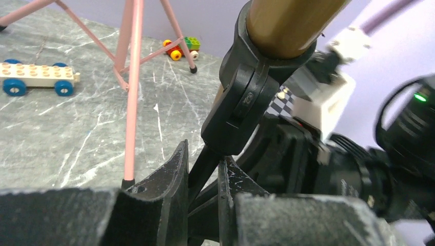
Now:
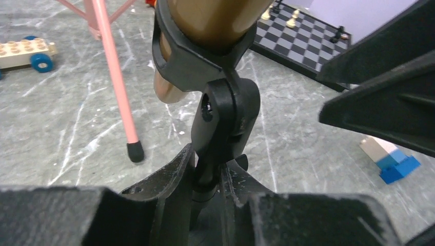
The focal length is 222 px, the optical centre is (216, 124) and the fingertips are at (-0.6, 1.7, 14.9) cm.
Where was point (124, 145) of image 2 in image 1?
[119, 179]
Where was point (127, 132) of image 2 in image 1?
[126, 167]
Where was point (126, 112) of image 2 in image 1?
[131, 146]
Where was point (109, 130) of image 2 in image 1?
[108, 162]
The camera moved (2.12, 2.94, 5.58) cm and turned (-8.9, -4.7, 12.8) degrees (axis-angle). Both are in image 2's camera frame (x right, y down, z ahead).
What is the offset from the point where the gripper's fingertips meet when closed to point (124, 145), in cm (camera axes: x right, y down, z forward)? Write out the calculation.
In image 1: (119, 179)
Lens distortion: small
Corrected for the turn = (119, 179) rotated by (8.9, 4.7, -12.8) degrees = (152, 159)
Parallax in x = 152 - 124 = 28 px
Pixels from centre = 152 - 216 = -64 px
Depth = (focal length * move right - pixels from centre * move ahead) / parallax = (222 * 2.12 - (-64) * 5.58) / 28 = (470.64 - (-357.12)) / 28 = 827.76 / 28 = 29.6 cm
Right of the camera = (x - centre x) * depth / focal length = (124 - 216) * 29.6 / 222 = -12.3 cm
Down from the camera = (y - centre y) * depth / focal length = (145 - 124) * 29.6 / 222 = 2.8 cm
From the fingertips = (right, down, depth) - fingertips = (-12.3, 2.8, 29.6) - (-0.6, 1.7, 14.9) = (-11.7, 1.1, 14.7) cm
Would the fingertips close on that exact spot? no
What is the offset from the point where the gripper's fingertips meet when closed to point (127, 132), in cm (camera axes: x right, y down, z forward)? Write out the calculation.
In image 1: (126, 167)
Lens distortion: small
Corrected for the turn = (126, 167) rotated by (8.9, 4.7, -12.8) degrees = (156, 147)
Parallax in x = 156 - 127 = 29 px
Pixels from centre = 156 - 216 = -60 px
Depth = (focal length * move right - pixels from centre * move ahead) / parallax = (222 * 2.12 - (-60) * 5.58) / 29 = (470.64 - (-334.8)) / 29 = 805.44 / 29 = 27.8 cm
Right of the camera = (x - centre x) * depth / focal length = (127 - 216) * 27.8 / 222 = -11.1 cm
Down from the camera = (y - centre y) * depth / focal length = (132 - 124) * 27.8 / 222 = 1.0 cm
From the fingertips = (right, down, depth) - fingertips = (-11.1, 1.0, 27.8) - (-0.6, 1.7, 14.9) = (-10.5, -0.7, 12.9) cm
Would the fingertips close on that exact spot? no
